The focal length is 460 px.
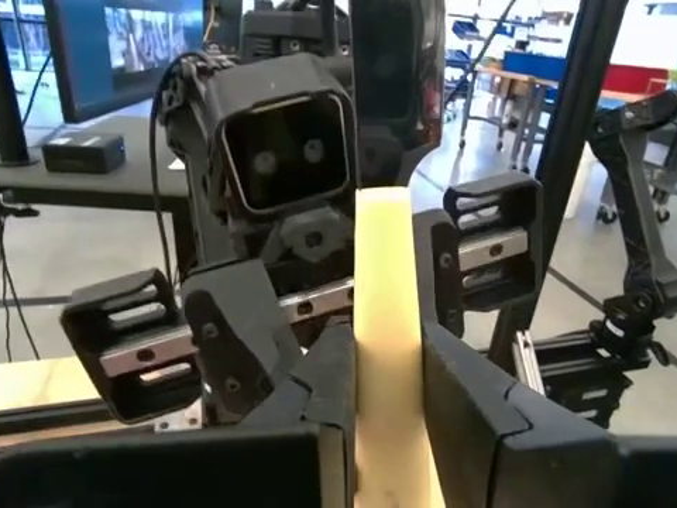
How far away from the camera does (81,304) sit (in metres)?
0.164

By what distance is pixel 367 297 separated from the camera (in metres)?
0.099

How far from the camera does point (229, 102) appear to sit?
0.508 ft

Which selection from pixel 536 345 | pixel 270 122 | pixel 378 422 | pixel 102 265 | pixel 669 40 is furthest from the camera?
pixel 669 40

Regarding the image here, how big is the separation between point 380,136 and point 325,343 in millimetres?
65

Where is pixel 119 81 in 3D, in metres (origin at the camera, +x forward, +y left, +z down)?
(0.809, 0.386, -0.305)

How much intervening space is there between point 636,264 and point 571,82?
326mm

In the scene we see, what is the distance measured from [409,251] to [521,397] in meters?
0.044

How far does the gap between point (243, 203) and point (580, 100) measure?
0.448 meters

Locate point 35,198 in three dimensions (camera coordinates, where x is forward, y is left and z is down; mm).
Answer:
(802, 529, -97)

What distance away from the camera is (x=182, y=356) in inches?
6.94

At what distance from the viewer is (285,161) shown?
0.169 m

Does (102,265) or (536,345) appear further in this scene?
(102,265)

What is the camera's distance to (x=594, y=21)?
0.446m

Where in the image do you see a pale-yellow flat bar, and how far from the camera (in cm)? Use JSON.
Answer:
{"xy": [388, 325], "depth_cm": 9.6}

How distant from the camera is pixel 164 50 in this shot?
38.09 inches

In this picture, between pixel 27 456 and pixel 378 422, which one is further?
pixel 378 422

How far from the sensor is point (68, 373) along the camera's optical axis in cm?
59.4
